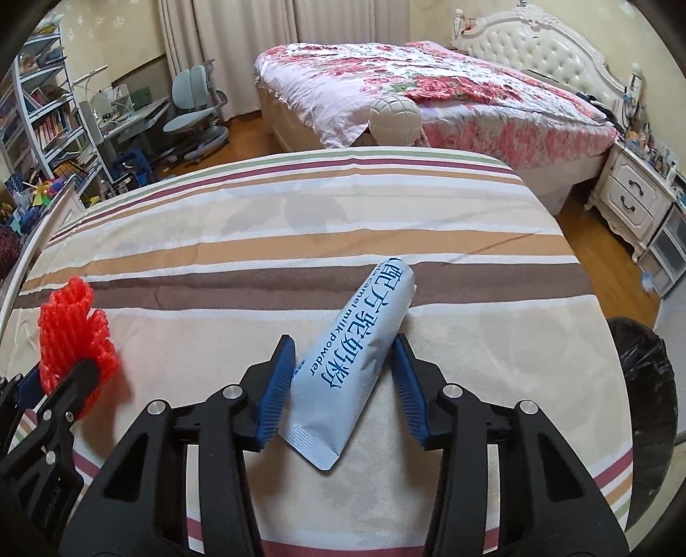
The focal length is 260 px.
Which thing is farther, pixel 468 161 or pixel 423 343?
pixel 468 161

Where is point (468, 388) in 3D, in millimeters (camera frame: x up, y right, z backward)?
(-53, 59, -108)

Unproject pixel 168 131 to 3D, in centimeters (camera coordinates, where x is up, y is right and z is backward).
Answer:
(111.5, -134.8, -146.5)

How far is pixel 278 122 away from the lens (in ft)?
4.653

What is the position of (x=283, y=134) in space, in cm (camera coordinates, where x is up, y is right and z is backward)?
(86.2, -36.7, -141.3)

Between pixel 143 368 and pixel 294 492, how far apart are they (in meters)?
0.113

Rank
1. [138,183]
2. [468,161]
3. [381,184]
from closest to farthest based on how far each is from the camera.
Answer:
[381,184] < [468,161] < [138,183]

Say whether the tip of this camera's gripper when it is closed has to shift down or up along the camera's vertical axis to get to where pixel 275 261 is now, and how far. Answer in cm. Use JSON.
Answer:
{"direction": "up", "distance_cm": 4.6}

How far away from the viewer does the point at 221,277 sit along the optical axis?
159mm

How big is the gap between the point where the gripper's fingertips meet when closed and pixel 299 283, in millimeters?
48

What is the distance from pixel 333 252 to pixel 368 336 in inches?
2.94

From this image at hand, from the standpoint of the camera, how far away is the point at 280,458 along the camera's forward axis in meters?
0.094

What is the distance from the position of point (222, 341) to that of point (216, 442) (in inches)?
3.38

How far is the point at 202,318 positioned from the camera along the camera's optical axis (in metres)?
0.140

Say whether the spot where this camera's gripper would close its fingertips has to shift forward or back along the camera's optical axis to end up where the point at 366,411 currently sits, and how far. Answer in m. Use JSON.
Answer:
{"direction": "back", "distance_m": 0.023}

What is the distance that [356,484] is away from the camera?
0.085m

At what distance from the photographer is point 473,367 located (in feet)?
0.372

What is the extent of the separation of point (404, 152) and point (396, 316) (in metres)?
0.206

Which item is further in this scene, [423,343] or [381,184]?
[381,184]

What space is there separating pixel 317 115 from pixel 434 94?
0.245 m

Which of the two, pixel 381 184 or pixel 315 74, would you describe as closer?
pixel 381 184

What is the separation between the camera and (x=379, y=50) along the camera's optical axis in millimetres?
1333

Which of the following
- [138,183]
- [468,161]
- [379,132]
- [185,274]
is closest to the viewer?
[185,274]

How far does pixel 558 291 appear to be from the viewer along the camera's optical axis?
0.444ft

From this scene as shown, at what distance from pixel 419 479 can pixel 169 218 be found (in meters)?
0.276

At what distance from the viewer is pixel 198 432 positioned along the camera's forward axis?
0.060 meters

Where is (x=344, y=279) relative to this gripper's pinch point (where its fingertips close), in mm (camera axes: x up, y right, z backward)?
(35, -1, -22)
